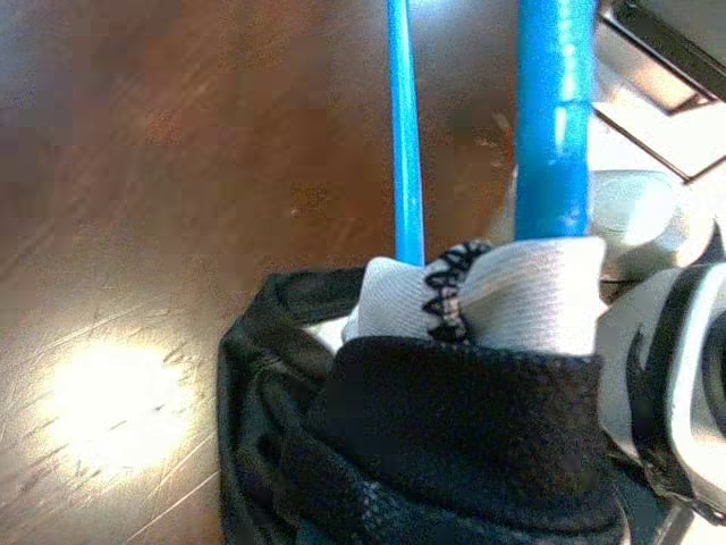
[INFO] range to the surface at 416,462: 2.5 inches
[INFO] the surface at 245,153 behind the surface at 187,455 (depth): 1.8 inches
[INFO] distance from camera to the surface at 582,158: 2.7 inches
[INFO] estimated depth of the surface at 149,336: 8.3 inches
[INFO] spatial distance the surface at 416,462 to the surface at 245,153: 8.6 inches
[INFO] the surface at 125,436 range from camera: 7.8 inches
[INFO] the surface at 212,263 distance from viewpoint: 9.0 inches
